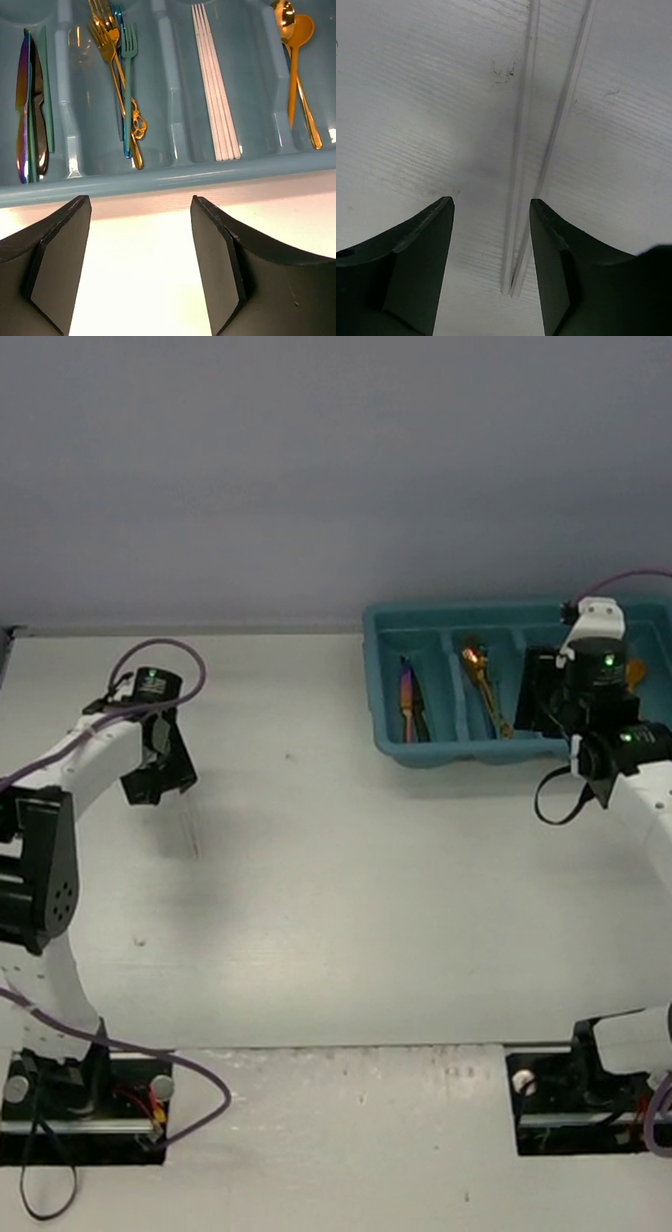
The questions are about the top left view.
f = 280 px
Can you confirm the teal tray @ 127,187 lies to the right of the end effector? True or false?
false
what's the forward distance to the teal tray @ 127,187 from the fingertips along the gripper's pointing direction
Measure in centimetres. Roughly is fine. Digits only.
8
